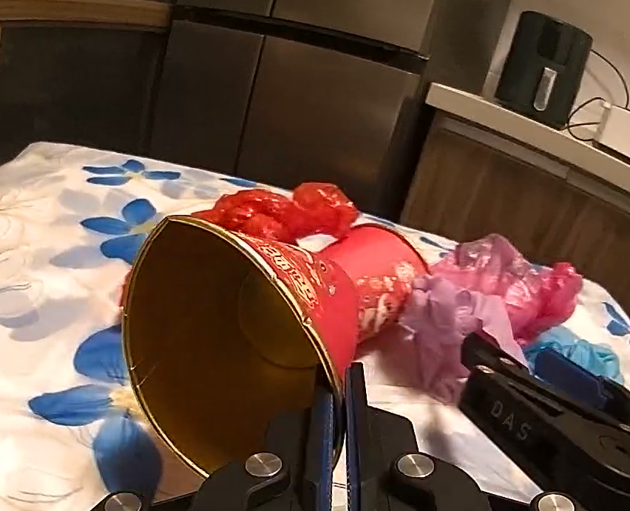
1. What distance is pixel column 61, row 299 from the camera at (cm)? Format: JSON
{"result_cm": 23.1}
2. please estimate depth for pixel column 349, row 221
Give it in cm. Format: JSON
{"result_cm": 27.7}
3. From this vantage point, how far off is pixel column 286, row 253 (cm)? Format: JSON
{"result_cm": 12.9}
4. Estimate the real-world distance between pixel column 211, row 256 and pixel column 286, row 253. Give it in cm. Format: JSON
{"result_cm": 3.7}
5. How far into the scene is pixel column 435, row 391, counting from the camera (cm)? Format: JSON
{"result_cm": 24.8}
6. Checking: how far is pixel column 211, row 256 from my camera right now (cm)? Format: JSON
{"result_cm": 15.3}
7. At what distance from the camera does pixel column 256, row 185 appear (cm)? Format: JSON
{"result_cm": 50.2}
